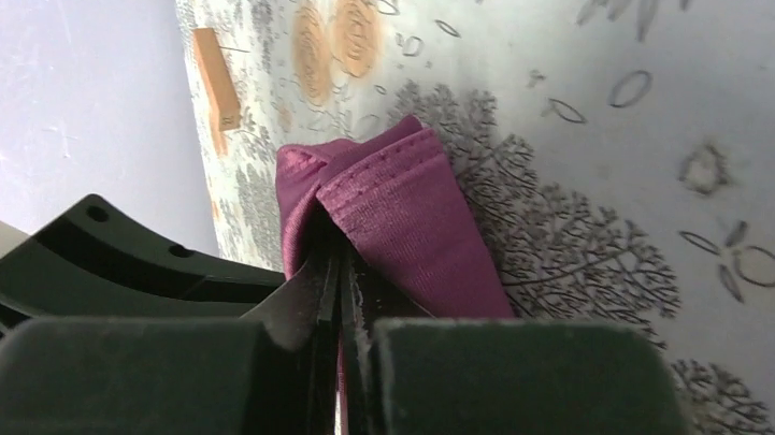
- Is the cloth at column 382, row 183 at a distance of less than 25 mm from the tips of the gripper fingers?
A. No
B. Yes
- A. No
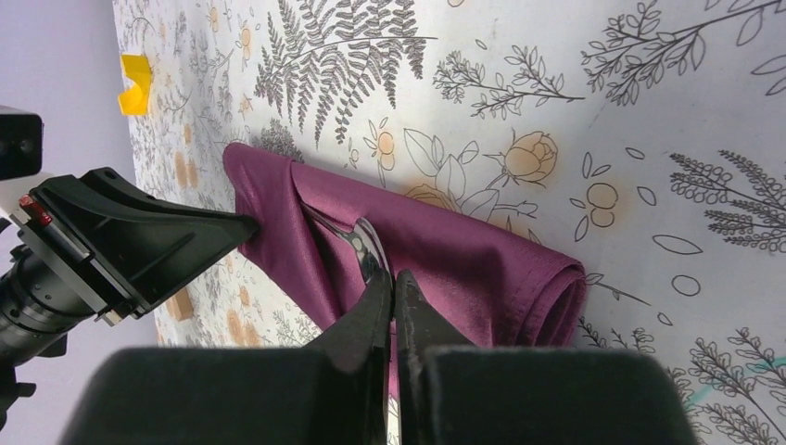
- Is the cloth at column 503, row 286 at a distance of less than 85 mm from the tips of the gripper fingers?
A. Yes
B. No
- A. Yes
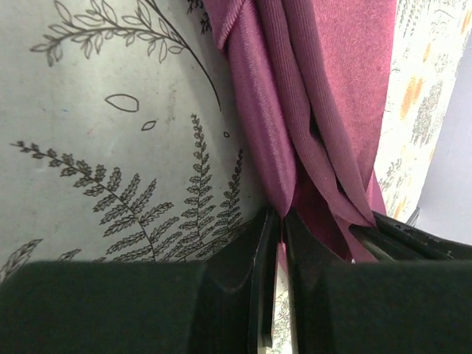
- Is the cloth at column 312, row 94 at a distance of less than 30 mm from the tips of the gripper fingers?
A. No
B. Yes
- A. No
